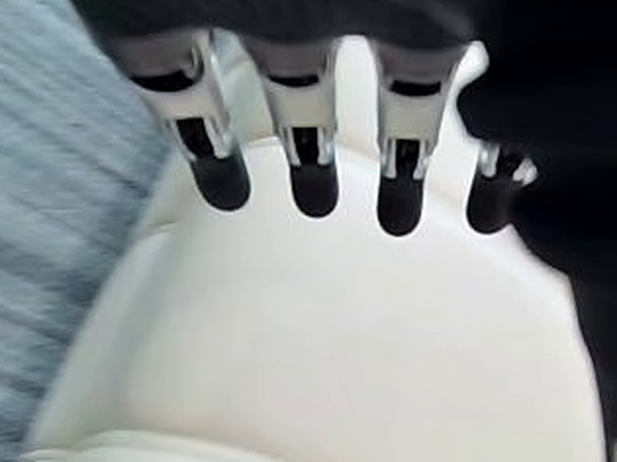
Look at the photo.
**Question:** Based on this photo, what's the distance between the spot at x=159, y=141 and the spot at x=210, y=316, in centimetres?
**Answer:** 48.2 centimetres

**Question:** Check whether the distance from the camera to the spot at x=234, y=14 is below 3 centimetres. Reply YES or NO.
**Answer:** NO

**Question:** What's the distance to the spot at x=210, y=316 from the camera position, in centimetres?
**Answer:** 27.5 centimetres

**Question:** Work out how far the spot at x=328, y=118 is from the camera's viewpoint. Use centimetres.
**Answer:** 14.1 centimetres

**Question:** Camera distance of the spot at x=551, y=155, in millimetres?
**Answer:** 58 millimetres

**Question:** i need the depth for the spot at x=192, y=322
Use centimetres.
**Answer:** 27.5 centimetres

